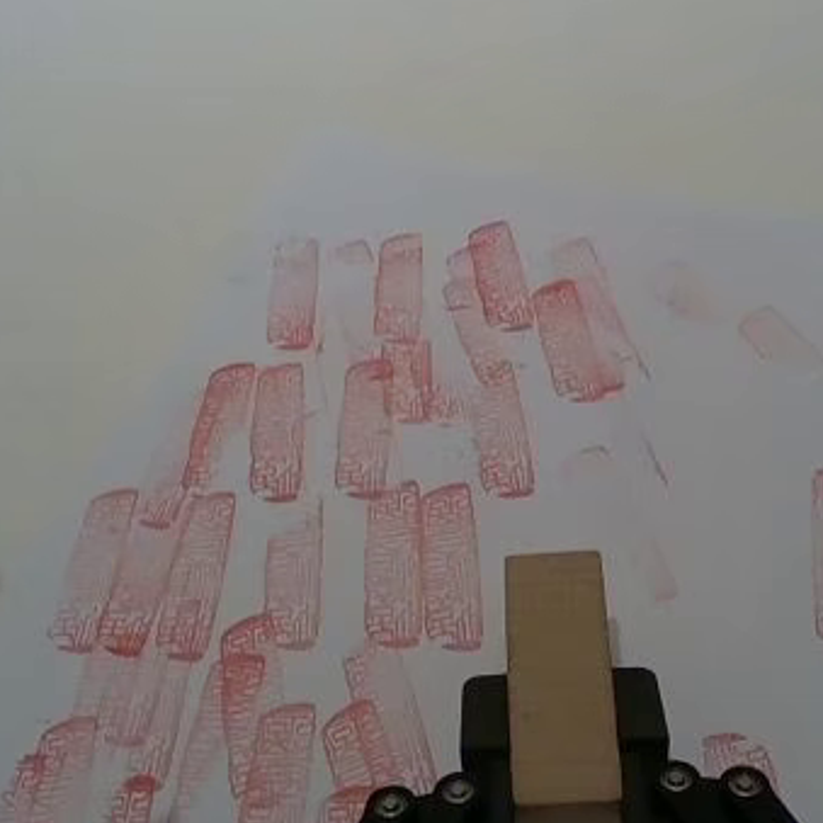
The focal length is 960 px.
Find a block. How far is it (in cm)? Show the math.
Position in the image: (557, 613)
Edge pixels: (508, 702), (612, 696)
Size in pixels = sqrt((612 - 508)^2 + (702 - 696)^2) = 104 px
True size ≈ 1.8 cm
Depth = focal length * true size / size in pixels = 960 * 1.8 / 104 = 16.6 cm
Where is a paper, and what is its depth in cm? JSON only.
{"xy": [450, 370], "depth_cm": 21.7}
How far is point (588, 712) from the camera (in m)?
0.159
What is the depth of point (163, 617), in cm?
19.6
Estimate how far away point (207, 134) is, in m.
0.258
